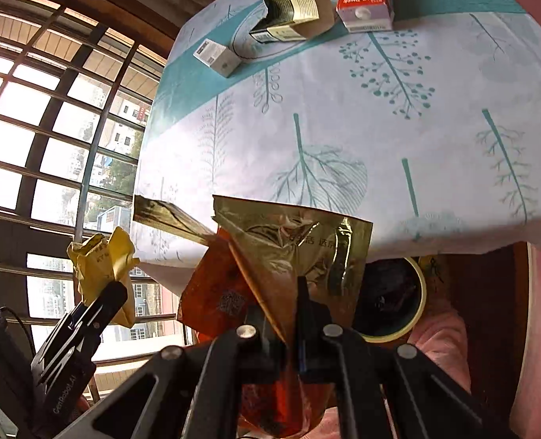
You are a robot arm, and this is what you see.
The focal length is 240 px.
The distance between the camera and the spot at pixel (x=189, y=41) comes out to 422 mm.
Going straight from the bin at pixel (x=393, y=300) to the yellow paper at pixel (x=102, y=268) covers 747 mm.
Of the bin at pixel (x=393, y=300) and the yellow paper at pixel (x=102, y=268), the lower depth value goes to the yellow paper.
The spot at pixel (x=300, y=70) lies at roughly 219 mm from the camera.
